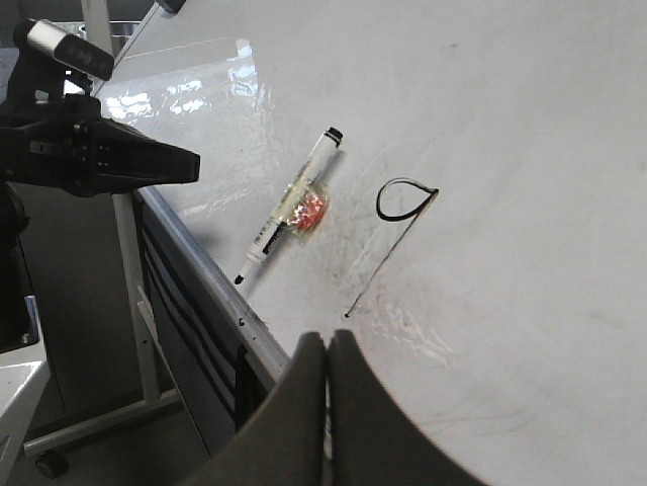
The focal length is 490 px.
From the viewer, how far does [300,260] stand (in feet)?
1.211

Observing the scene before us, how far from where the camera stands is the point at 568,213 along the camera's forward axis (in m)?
0.257

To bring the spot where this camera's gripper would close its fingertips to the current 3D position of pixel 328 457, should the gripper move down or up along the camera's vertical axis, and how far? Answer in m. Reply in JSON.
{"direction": "down", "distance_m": 0.031}

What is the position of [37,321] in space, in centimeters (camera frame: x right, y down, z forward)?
(-28.6, 8.8, 49.3)

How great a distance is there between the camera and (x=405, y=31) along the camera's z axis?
40.0 centimetres

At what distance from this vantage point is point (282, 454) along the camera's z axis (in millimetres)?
67

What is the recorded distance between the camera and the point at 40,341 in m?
0.478

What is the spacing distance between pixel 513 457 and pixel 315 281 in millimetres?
168

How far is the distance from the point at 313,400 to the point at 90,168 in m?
0.320

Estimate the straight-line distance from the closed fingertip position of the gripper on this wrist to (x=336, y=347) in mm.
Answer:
19

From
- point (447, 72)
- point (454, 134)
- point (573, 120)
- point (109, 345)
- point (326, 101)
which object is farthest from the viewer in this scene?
point (109, 345)

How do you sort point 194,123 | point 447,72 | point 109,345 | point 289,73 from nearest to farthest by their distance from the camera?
point 447,72, point 289,73, point 194,123, point 109,345

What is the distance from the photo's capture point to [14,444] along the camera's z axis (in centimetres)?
46.2

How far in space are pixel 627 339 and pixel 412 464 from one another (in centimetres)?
19.5

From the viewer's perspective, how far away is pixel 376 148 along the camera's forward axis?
0.367 m

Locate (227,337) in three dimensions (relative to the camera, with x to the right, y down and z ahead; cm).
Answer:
(-8.7, 9.2, 43.2)

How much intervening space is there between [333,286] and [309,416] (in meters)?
0.262

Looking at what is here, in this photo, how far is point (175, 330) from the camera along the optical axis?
2.126 feet

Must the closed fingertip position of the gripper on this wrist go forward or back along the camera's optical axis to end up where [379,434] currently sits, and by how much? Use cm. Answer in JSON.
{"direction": "back", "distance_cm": 4.6}

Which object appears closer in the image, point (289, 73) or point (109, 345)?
point (289, 73)

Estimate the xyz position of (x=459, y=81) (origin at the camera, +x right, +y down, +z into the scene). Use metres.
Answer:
(0.091, -0.104, 0.342)

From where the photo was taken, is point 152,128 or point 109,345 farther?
point 109,345

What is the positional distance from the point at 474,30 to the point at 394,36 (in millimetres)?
75

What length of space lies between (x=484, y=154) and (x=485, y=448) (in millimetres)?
166

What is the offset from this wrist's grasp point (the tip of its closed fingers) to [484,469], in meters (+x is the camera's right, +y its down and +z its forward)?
(0.072, 0.078, 0.114)

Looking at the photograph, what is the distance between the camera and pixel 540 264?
25.5cm

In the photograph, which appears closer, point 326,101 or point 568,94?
point 568,94
